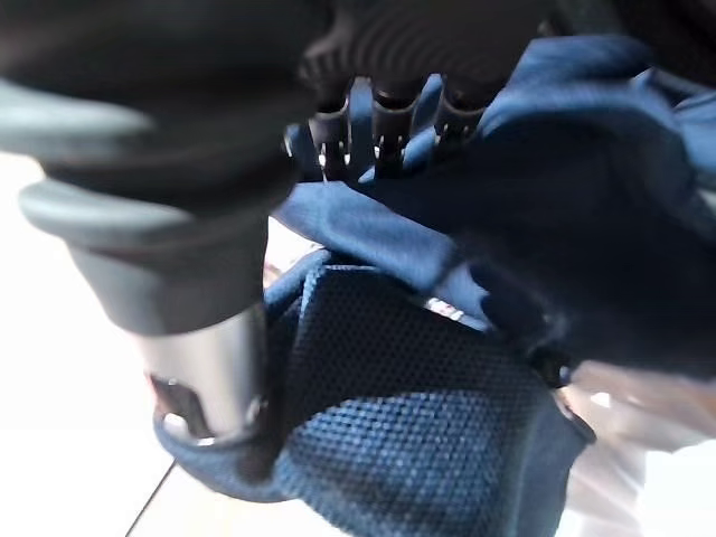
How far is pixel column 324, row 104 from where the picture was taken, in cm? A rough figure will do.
Around 12 centimeters.
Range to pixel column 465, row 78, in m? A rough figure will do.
Around 0.08 meters.
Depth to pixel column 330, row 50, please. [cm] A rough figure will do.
Around 6 centimeters.
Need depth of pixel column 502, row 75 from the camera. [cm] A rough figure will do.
Around 8 centimeters.
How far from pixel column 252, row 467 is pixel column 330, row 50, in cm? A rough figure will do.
Around 9 centimeters.
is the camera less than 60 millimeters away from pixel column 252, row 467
Nope.
